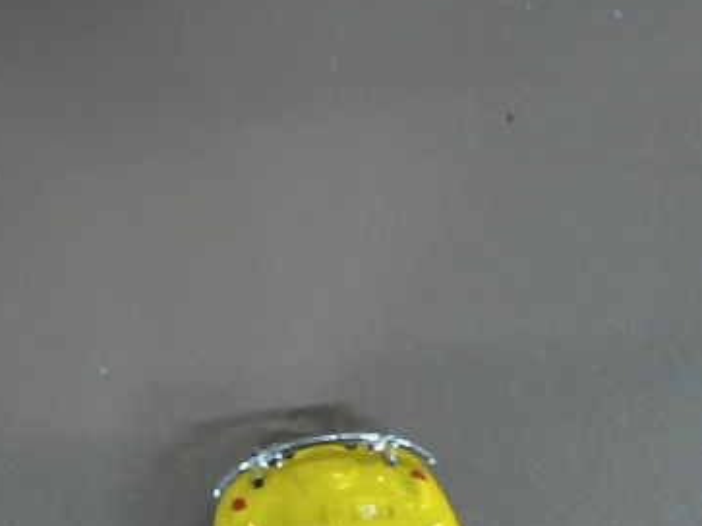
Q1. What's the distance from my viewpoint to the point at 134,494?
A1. 176 mm.

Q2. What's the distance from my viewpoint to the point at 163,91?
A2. 185 mm.

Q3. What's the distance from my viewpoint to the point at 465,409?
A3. 184 mm.

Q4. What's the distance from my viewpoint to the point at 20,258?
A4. 178 mm.

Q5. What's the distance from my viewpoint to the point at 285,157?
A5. 186 mm.

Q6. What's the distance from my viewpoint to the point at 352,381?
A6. 182 mm.

